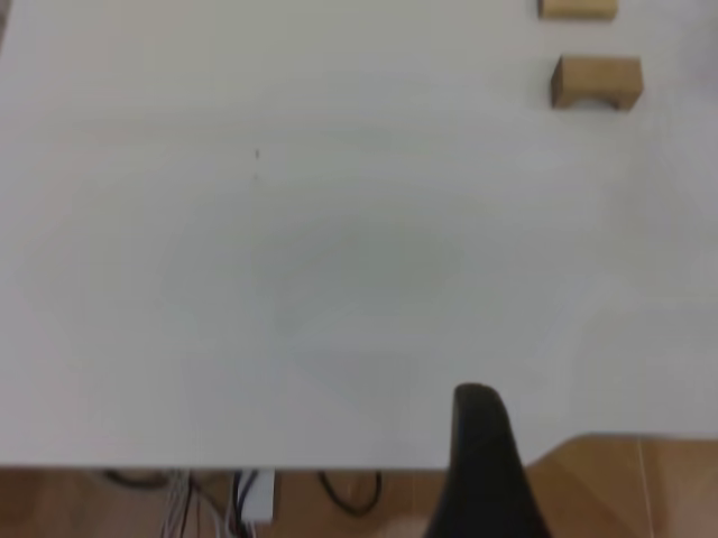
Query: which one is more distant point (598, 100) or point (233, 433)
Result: point (598, 100)
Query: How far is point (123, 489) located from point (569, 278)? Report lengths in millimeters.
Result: 1008
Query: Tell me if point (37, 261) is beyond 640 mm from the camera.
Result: No
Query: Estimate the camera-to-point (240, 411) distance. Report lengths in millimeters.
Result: 465
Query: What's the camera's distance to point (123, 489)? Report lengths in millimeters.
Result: 1233
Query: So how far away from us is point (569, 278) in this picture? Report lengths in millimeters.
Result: 498
